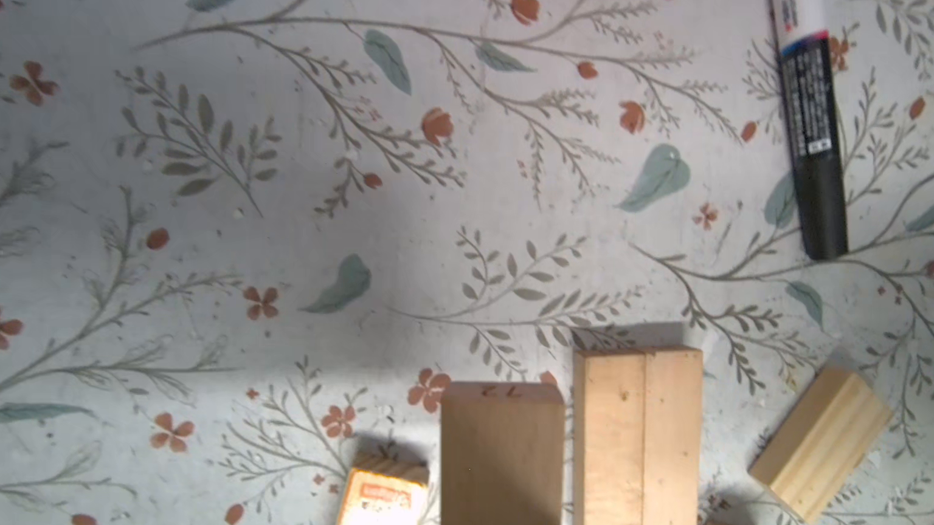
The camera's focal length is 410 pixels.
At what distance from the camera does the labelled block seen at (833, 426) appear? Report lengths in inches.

6.9

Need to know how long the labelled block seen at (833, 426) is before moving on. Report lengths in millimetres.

60

